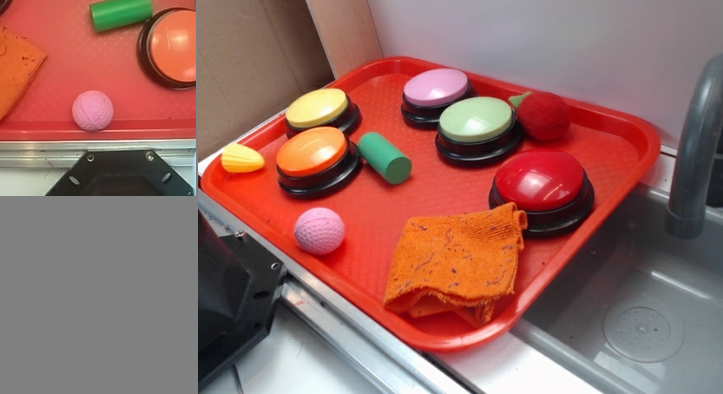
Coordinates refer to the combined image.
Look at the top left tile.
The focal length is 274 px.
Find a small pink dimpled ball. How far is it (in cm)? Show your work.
Location: (92, 109)
Edges: (71, 110), (113, 110)
Size in pixels = 113 - 71 = 42 px
Actual size ≈ 4.0 cm
Depth = focal length * actual size / size in pixels = 274 * 4.0 / 42 = 26.1 cm
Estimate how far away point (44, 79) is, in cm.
28.9
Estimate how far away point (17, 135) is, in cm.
27.6
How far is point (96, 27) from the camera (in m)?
0.276
